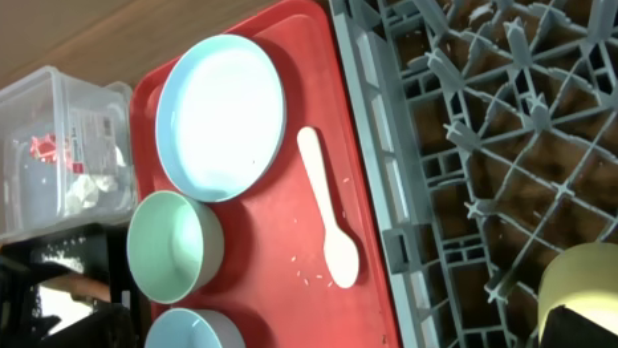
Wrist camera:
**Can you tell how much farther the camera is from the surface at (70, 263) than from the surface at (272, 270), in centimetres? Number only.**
12.1

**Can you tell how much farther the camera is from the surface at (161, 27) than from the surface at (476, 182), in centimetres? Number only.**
22.7

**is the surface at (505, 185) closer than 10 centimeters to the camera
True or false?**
false

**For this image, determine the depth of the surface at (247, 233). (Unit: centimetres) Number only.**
46.8

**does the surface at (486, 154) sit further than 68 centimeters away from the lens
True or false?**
false

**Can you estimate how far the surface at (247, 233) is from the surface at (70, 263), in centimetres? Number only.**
26.3

